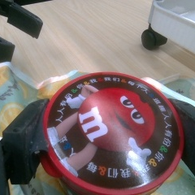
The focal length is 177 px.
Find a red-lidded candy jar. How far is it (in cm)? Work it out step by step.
Pixel: (114, 131)
Endpoints: (44, 132), (182, 134)
Size in pixels = sqrt((182 - 44)^2 + (134 - 132)^2) = 138 px
Actual size: about 6.1 cm
Distance from the camera = focal length * actual size / size in pixels = 177 * 6.1 / 138 = 7.8 cm
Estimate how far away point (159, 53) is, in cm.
30.3
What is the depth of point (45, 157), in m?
0.073
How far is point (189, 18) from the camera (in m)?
0.313
